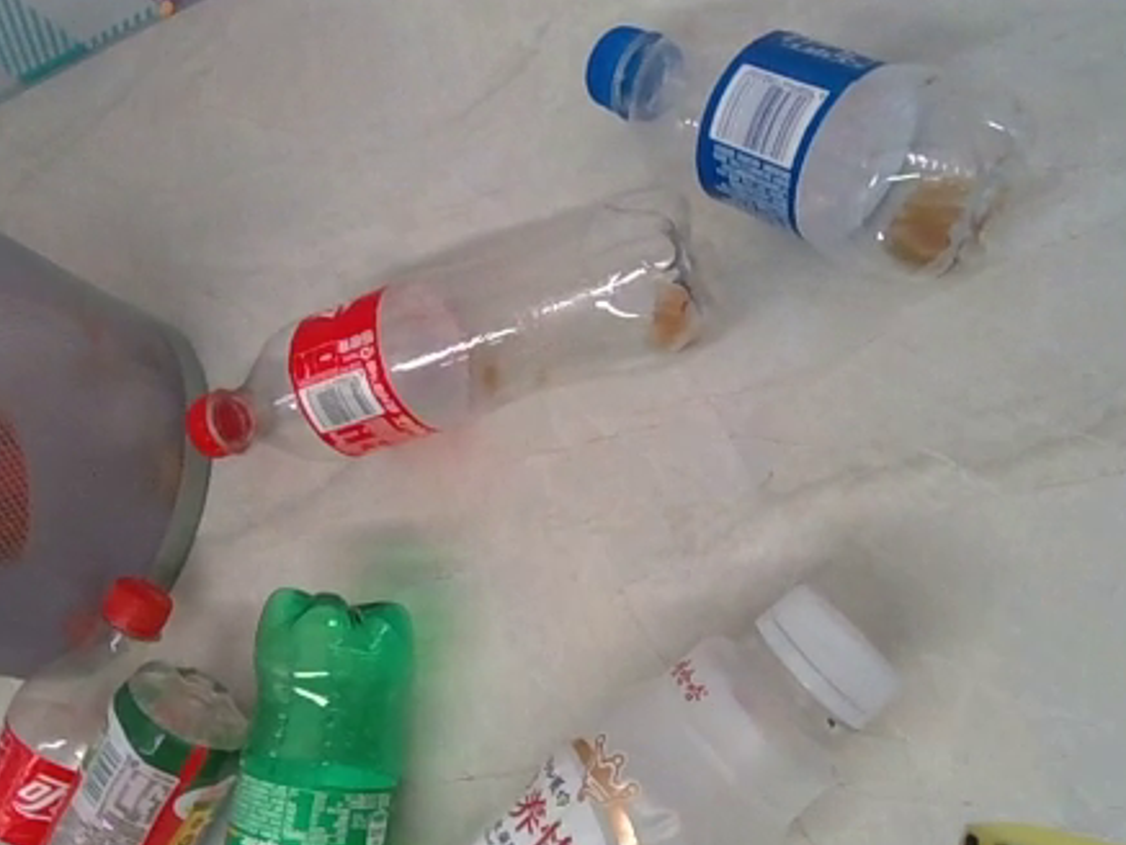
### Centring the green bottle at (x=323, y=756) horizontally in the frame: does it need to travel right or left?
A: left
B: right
B

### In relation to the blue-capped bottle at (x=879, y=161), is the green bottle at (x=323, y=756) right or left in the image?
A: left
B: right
A

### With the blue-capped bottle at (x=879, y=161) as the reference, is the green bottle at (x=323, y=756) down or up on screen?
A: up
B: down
B

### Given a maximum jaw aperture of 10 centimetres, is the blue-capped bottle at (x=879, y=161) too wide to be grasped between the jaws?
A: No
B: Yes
A

